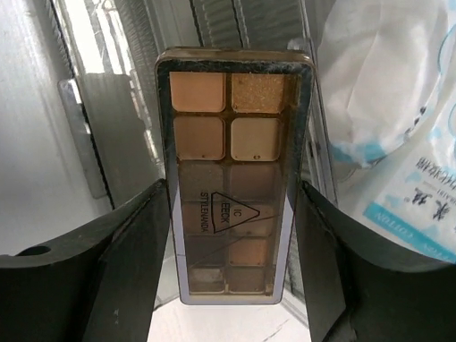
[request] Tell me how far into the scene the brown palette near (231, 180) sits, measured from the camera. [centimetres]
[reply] 13.5 centimetres
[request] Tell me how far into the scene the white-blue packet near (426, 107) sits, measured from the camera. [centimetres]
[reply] 14.8 centimetres
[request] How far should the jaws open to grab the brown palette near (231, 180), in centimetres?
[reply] 5.0 centimetres
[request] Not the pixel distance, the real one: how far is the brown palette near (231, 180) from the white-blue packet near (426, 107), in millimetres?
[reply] 88 millimetres
